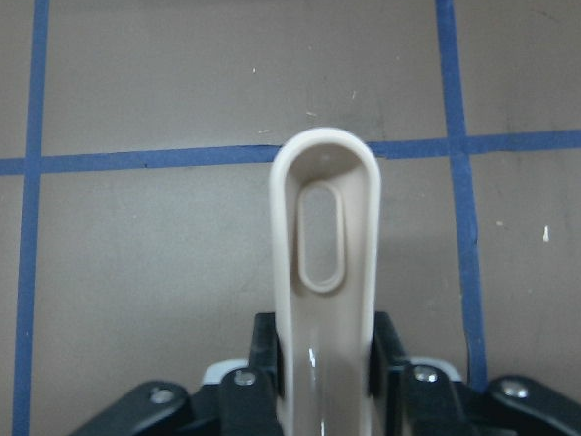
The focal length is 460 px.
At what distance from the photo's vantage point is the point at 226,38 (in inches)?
10.37

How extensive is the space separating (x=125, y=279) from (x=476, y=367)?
0.187 meters

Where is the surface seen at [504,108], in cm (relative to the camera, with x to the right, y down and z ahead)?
(11.2, -5.8, 24.3)

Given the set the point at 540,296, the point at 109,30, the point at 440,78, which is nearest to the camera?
the point at 540,296

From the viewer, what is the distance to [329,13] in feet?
0.851

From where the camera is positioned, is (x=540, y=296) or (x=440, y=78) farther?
(x=440, y=78)

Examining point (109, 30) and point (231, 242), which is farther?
point (109, 30)

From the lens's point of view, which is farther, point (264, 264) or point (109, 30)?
point (109, 30)

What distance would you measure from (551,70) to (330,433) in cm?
21.2

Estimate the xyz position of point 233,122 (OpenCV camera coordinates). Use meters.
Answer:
(-0.031, -0.053, 0.256)

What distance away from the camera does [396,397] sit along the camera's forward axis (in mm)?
119

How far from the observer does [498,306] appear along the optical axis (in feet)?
0.751

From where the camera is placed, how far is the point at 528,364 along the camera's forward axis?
0.224m

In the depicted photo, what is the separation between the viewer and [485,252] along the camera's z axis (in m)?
0.233

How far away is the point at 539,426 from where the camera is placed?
9.3 centimetres

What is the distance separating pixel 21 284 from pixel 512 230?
0.265 meters

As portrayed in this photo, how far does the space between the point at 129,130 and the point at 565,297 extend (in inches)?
9.67

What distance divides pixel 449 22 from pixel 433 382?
0.694 feet

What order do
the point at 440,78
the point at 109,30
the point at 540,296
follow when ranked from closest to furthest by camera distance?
the point at 540,296, the point at 440,78, the point at 109,30

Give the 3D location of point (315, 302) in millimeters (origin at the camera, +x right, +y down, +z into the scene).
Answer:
(9, 29, 161)

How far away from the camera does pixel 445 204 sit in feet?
0.783

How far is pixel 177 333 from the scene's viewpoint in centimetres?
24.3
